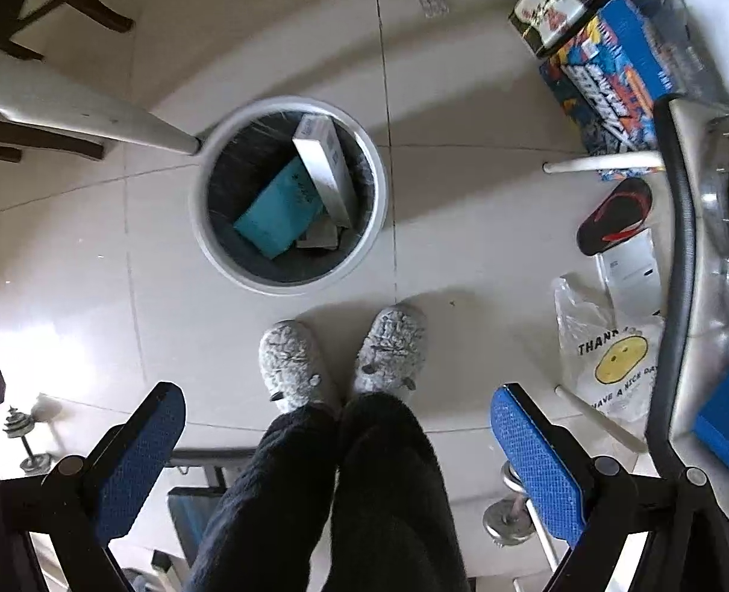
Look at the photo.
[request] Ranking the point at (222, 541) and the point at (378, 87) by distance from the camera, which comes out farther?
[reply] The point at (378, 87)
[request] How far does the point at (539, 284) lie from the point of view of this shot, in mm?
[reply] Approximately 723 millimetres
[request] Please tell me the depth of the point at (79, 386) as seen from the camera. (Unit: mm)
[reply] Approximately 811 millimetres
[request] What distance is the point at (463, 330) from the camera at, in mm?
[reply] Approximately 745 millimetres
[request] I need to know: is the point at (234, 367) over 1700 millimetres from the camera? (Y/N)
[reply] N
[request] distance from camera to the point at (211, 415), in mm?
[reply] Approximately 799 millimetres
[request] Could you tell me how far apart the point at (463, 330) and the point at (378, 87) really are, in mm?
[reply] Approximately 524 millimetres
